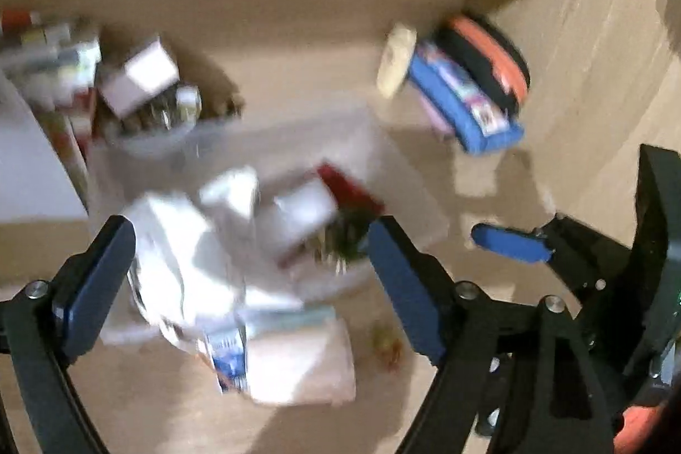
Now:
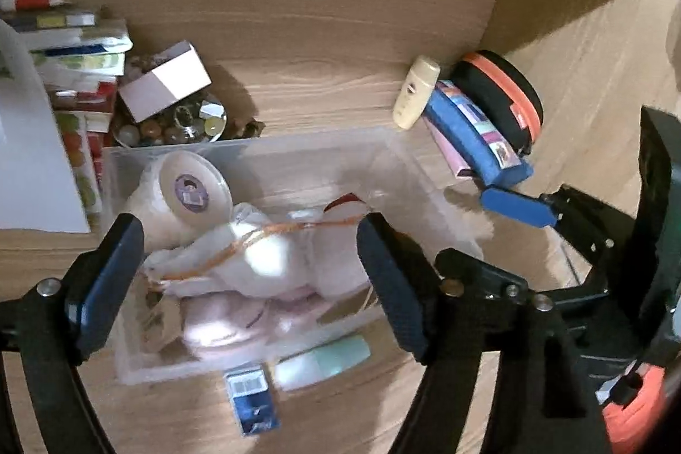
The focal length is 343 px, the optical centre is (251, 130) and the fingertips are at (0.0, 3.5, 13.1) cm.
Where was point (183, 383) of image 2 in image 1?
[170, 344]
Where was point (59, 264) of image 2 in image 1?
[66, 246]
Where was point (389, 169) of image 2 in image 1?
[371, 139]
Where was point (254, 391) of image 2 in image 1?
[233, 353]
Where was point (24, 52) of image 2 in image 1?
[3, 80]
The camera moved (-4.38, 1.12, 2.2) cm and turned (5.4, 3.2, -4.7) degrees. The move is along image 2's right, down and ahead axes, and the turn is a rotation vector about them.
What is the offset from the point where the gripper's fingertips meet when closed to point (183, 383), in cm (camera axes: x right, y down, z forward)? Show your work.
In image 1: (170, 344)
Lens distortion: too large to triangulate
Depth ~ 18.3 cm
Right of the camera ~ -4.7 cm
Down from the camera ~ 17.2 cm
From the fingertips = (right, down, depth) - fingertips = (-4.7, 17.2, 18.3) - (0.0, 3.5, 13.1) = (-4.7, 13.7, 5.2) cm
Between the fingers? no
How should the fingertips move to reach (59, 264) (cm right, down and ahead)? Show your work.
In image 1: (66, 246)
Lens distortion: too large to triangulate
Depth ~ 23.2 cm
Right of the camera ~ -15.8 cm
Down from the camera ~ 11.0 cm
From the fingertips = (right, down, depth) - fingertips = (-15.8, 11.0, 23.2) - (0.0, 3.5, 13.1) = (-15.8, 7.5, 10.1) cm
Between the fingers? no
